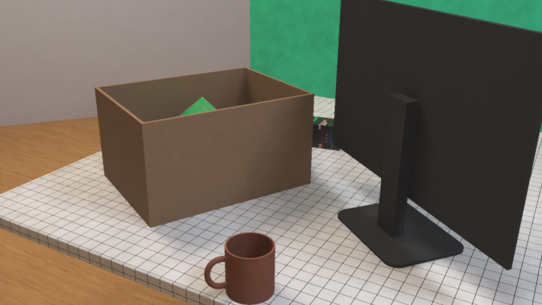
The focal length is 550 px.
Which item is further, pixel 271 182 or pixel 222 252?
pixel 271 182

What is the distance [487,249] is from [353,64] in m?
0.484

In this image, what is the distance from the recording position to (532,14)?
61.51 inches

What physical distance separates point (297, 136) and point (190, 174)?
0.267 metres

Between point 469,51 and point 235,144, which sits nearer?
point 469,51

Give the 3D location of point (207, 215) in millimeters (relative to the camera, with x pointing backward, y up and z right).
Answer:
(-1144, -132, -134)

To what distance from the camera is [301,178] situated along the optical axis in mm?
1276

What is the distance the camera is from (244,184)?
3.904 feet

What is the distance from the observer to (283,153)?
4.007 ft

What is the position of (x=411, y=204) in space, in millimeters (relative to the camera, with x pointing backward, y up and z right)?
(-1204, -114, 308)

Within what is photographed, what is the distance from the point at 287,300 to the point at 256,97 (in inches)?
25.90

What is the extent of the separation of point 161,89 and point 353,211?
1.802ft

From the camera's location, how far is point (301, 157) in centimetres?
125.5

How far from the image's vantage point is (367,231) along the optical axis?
107.4 cm

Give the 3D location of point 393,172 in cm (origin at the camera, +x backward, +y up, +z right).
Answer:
(-101.7, -3.6, 22.7)

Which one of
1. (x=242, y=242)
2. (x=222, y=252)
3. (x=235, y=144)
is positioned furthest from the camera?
(x=235, y=144)

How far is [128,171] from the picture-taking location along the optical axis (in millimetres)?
1147

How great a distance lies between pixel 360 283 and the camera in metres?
0.930

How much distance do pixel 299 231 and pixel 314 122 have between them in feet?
1.568

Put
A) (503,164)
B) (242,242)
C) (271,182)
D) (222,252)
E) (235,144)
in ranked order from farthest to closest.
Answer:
1. (271,182)
2. (235,144)
3. (222,252)
4. (242,242)
5. (503,164)

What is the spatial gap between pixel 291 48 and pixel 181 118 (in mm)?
1004

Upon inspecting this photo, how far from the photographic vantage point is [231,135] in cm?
113.0
